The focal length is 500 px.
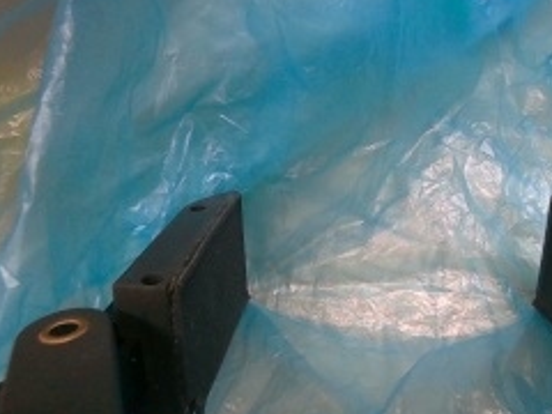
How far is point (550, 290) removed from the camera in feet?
0.275

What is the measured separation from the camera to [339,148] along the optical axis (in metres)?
0.127

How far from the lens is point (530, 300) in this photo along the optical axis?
86 millimetres

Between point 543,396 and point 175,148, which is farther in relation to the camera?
point 175,148

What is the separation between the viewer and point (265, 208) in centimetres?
10.5

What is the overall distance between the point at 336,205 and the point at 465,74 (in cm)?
5.4

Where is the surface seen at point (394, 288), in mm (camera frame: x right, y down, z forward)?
(26, 18, 106)

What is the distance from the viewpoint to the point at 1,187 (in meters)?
0.136

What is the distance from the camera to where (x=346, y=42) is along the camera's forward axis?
0.135m

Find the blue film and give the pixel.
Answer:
(405,150)

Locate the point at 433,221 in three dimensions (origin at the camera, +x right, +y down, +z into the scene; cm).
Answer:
(3.6, 0.3, 10.9)

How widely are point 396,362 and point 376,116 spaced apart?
6.3cm

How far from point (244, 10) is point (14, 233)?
0.268ft

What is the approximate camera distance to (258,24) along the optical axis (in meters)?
0.140

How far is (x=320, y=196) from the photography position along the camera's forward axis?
11.4cm

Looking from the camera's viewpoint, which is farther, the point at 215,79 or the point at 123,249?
the point at 215,79

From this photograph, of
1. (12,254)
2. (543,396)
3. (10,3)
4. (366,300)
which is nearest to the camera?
(543,396)

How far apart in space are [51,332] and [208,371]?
0.024m
